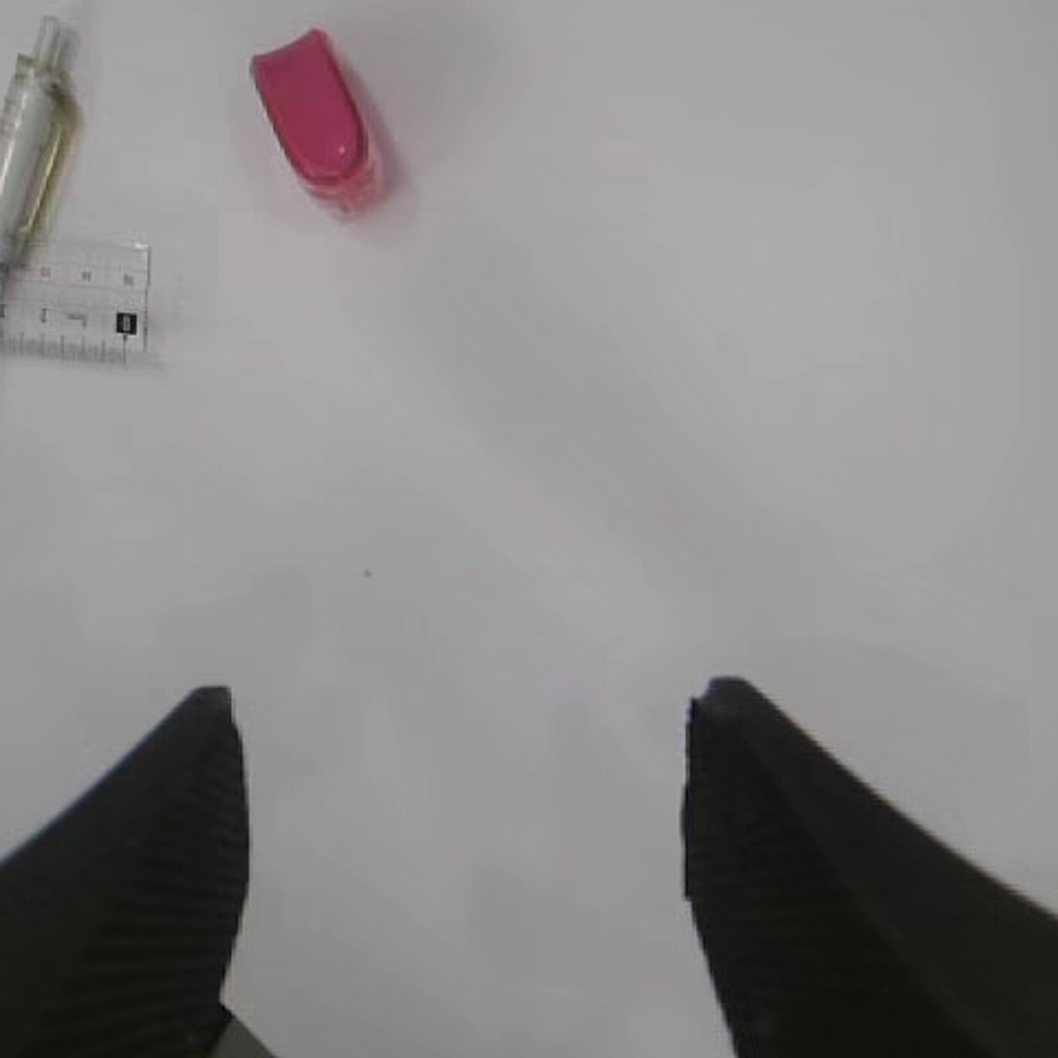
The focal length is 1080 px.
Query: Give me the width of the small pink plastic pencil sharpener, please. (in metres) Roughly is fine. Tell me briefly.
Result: Roughly 0.02 m.
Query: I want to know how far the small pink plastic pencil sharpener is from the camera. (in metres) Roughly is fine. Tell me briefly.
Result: 0.24 m or so.
